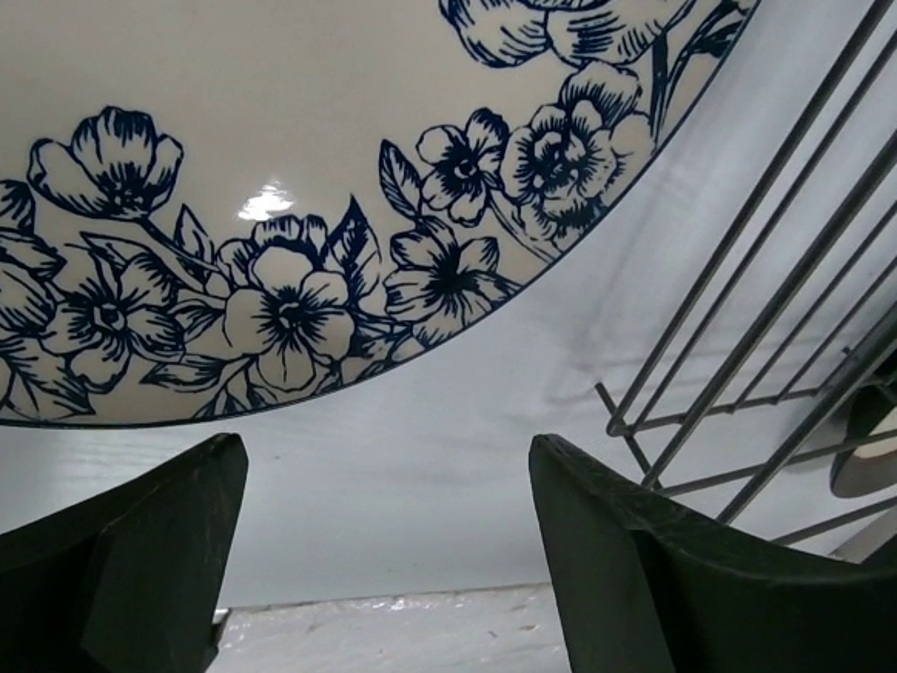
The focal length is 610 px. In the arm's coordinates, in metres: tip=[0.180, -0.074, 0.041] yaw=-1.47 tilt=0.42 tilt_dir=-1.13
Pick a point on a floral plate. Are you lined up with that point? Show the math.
Floral plate: at (219, 200)
Going straight down, the gripper lands at: (338, 356)
Error right in the picture ~ -0.023 m
Error up in the picture ~ 0.058 m
Picture right, in the arm's axes = (cos(yaw), sin(yaw)) = (cos(-1.47), sin(-1.47)) = (0.101, -0.995)
Picture up, in the arm's axes = (-sin(yaw), cos(yaw)) = (0.995, 0.101)
Move = error right * picture right + error up * picture up = -0.023 * (0.101, -0.995) + 0.058 * (0.995, 0.101) = (0.055, 0.029) m
Target = tip + move = (0.180, -0.074) + (0.055, 0.029) = (0.235, -0.045) m
Length of the move = sqrt(0.055**2 + 0.029**2) = 0.062 m
Lined up (within 0.02 m)? 0.062 >= 0.02, so no
